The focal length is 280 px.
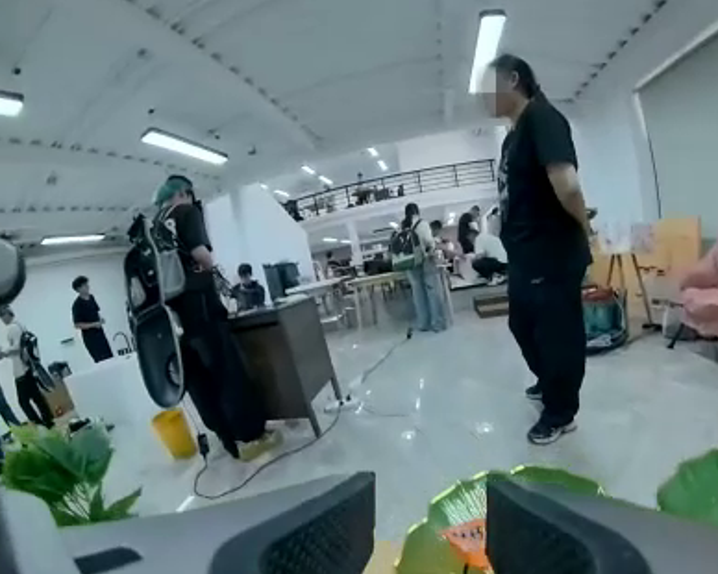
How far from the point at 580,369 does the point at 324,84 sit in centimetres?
343.6

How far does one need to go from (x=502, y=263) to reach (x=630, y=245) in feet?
7.24

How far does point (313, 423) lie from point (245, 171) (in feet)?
14.07

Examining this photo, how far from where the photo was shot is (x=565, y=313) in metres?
0.85

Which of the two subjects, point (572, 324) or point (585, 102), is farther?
point (585, 102)

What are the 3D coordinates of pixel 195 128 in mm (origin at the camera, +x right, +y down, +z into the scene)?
(-1956, -1868, 3064)

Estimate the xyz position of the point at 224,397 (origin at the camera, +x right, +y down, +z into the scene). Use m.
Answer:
(-0.720, 0.544, 1.373)

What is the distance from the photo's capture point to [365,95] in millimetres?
3129

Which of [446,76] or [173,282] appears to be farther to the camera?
[446,76]

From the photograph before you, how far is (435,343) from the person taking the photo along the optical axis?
8.779ft

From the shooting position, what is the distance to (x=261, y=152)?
13.498 feet

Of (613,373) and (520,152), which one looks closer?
(520,152)

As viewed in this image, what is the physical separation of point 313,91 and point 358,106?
66.4 centimetres

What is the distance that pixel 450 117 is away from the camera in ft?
11.41

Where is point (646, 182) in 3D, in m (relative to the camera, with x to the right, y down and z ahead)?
(3.041, -1.345, 2.062)

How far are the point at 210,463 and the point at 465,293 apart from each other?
3.73 meters

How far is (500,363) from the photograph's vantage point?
1830 millimetres

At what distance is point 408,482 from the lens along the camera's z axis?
961 mm

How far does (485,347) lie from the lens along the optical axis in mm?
2252

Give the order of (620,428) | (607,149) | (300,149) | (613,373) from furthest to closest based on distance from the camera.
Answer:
(300,149) > (607,149) > (613,373) > (620,428)

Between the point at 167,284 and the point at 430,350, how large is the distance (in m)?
2.10

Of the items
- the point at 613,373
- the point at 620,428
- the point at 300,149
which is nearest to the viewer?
the point at 620,428

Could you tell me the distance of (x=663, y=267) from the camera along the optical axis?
68.65 inches
